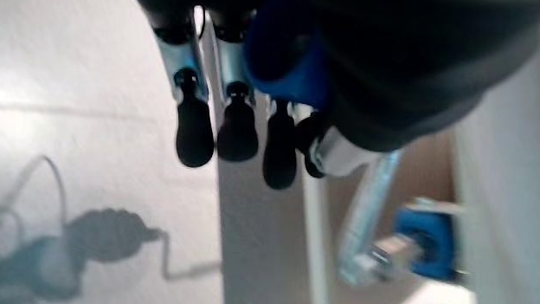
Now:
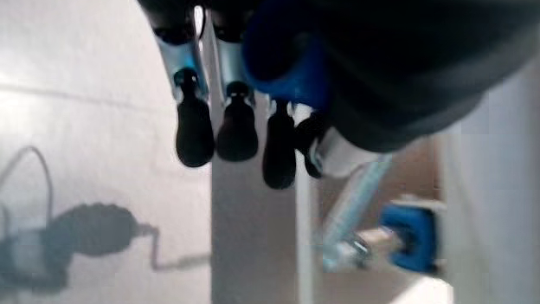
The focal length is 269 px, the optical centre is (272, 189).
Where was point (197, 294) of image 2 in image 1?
[210, 302]
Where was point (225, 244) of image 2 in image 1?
[236, 250]
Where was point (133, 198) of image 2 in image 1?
[143, 208]
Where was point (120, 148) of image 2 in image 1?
[129, 159]
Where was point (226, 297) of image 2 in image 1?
[239, 303]
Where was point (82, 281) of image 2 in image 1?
[96, 294]
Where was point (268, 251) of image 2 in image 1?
[279, 255]
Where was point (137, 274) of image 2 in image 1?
[150, 284]
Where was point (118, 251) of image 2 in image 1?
[131, 262]
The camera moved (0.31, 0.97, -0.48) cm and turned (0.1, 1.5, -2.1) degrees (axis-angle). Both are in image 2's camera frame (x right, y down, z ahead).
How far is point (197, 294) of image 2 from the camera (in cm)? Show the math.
Match in image 1: (210, 302)
Lens distortion: small
Without the rotation = (210, 302) rotated by (-0.1, -1.5, 2.1) degrees = (198, 301)
Shift in y = 301 − 294 = 7 px, too small to triangulate
Estimated depth ≈ 52.0 cm
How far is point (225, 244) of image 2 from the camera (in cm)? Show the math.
Match in image 1: (236, 250)
Lens distortion: small
Without the rotation = (236, 250) rotated by (-0.1, -1.5, 2.1) degrees = (227, 249)
Shift in y = 249 − 244 = 5 px, too small to triangulate
Estimated depth ≈ 56.6 cm
